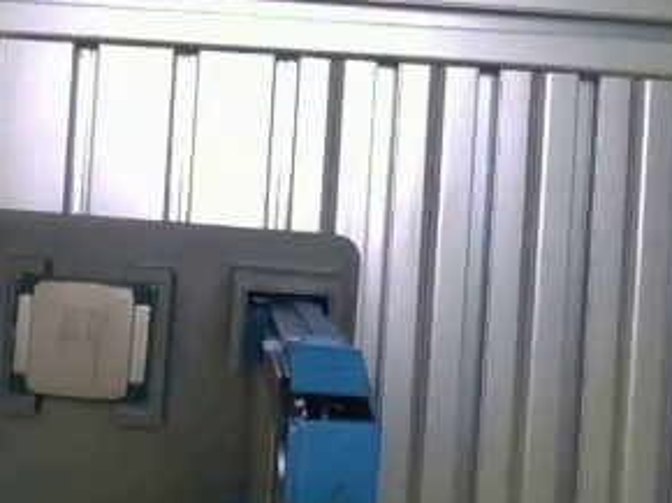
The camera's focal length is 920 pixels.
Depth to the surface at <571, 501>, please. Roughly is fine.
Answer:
Estimated at 37cm.
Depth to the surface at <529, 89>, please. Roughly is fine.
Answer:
Estimated at 37cm.
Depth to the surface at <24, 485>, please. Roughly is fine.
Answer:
Estimated at 34cm.
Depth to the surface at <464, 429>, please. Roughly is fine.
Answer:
Estimated at 37cm.
